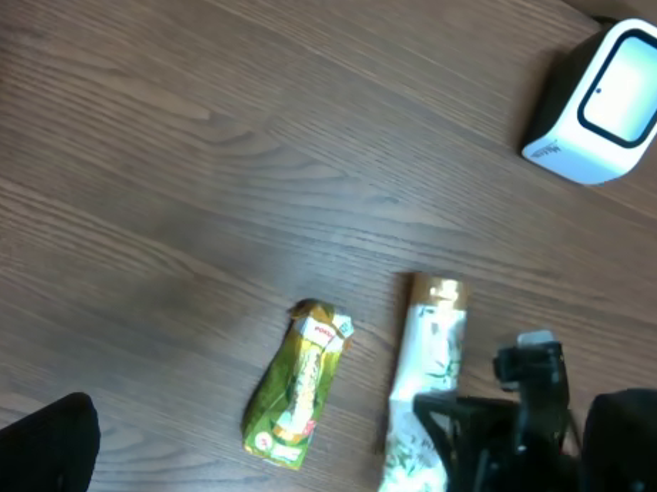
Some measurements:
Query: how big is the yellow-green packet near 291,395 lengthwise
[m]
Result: Best guess, 0.14 m.
